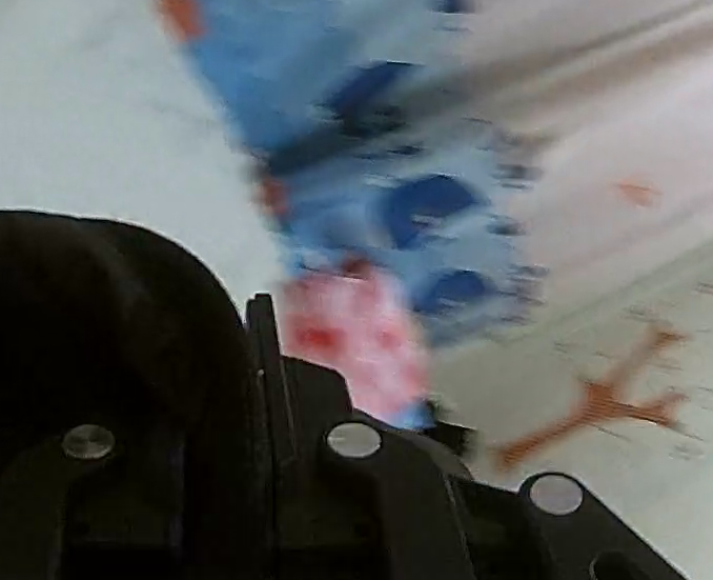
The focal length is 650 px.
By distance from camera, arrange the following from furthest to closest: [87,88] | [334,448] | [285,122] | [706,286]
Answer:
[706,286]
[285,122]
[87,88]
[334,448]

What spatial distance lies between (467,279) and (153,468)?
1470mm

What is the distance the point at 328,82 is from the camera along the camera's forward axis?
3.353ft

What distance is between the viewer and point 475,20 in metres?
1.021

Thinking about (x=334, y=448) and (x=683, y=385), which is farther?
(x=683, y=385)

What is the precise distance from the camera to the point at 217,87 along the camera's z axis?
951 mm

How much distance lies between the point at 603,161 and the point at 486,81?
0.363m

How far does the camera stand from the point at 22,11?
487 mm

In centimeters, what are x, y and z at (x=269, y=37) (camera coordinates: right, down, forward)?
(-12.5, -37.9, 91.3)

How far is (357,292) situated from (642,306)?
1.181 m

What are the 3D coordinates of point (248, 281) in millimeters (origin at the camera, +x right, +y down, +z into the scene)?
(-149, -11, 888)

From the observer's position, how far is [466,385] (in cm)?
197.4

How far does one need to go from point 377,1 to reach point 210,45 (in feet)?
0.885

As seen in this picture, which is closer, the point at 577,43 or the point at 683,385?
the point at 577,43

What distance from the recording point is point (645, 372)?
181.8 cm

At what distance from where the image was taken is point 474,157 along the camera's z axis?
1096mm

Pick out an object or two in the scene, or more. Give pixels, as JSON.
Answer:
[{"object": "large black padded jacket", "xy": [31, 327]}]

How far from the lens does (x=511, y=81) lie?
114.3cm
